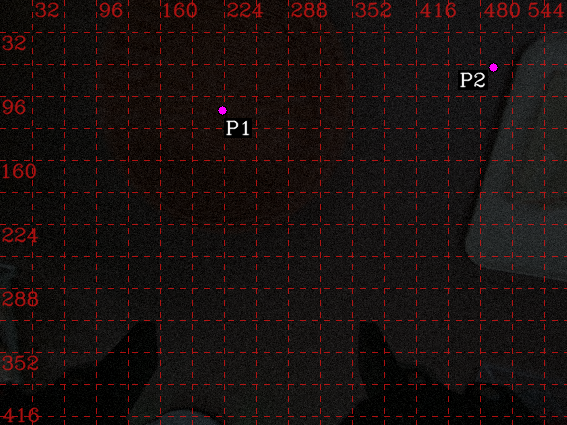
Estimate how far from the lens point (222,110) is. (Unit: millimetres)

418

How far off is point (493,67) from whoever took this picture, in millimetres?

372

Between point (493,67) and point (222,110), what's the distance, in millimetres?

309

